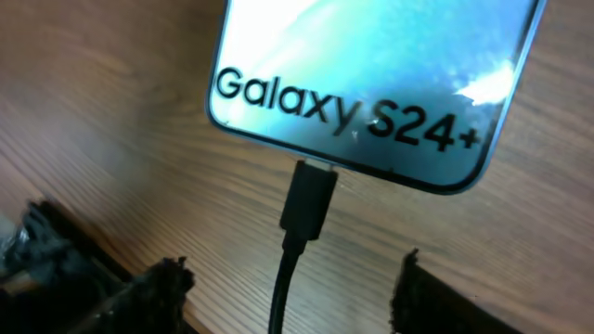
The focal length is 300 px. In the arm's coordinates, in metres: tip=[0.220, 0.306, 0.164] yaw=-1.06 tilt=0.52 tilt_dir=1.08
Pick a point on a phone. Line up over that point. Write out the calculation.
Phone: at (366, 83)
Going straight down, the gripper lands at: (354, 207)
Error right in the picture ≈ 0.023 m
Error up in the picture ≈ 0.056 m
Picture right, in the arm's axes = (cos(yaw), sin(yaw)) = (cos(-1.06), sin(-1.06)) = (0.489, -0.872)
Picture up, in the arm's axes = (-sin(yaw), cos(yaw)) = (0.872, 0.489)
Move = error right × picture right + error up × picture up = 0.023 × (0.489, -0.872) + 0.056 × (0.872, 0.489) = (0.060, 0.007) m
Target = tip + move = (0.220, 0.306) + (0.060, 0.007) = (0.280, 0.313) m
Length of the move = √(0.060² + 0.007²) = 0.060 m
Lined up to begin with (within 0.02 m)? 0.060 ≥ 0.02, so no
